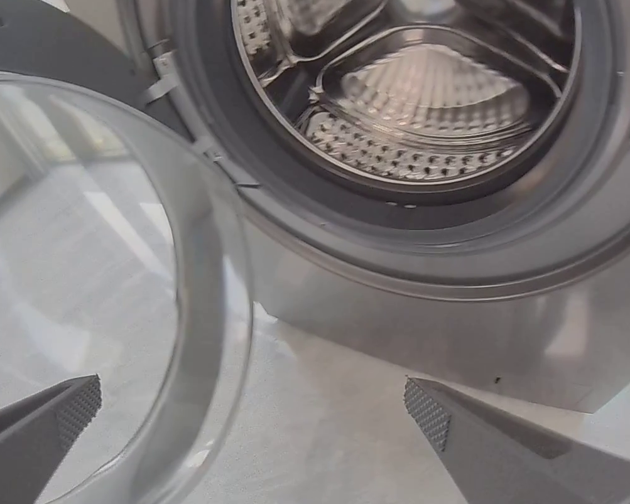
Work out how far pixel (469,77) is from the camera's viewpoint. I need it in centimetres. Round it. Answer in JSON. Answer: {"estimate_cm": 41}
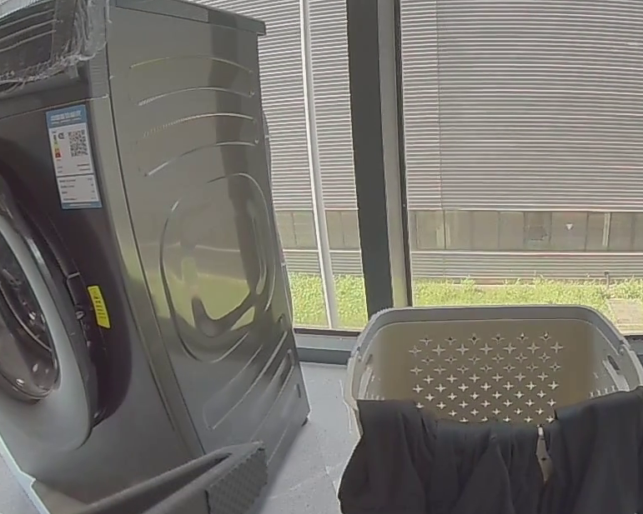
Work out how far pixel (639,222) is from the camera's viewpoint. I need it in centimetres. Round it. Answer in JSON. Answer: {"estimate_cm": 81}
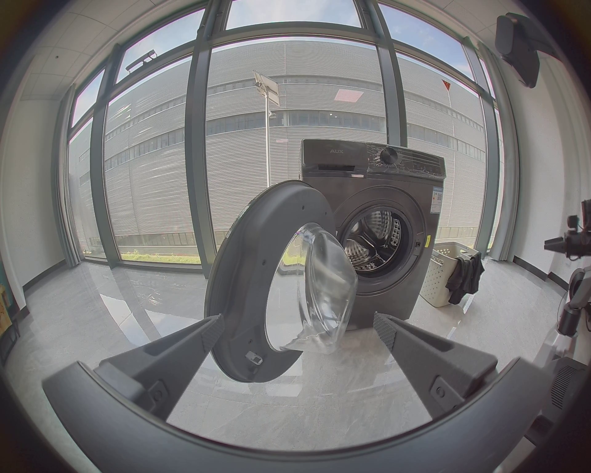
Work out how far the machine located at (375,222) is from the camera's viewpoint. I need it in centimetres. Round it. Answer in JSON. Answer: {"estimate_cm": 79}
